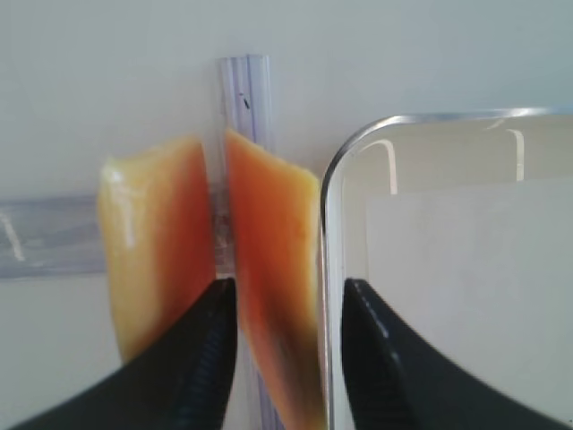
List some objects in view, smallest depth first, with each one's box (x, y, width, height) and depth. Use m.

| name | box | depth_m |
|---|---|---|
| orange wedge | [98, 138, 118, 223] | 0.095 |
| clear plastic strip | [220, 55, 64, 375] | 0.169 |
| white metal-rimmed tray | [321, 108, 252, 322] | 0.186 |
| clear plastic strip | [0, 196, 106, 84] | 0.187 |

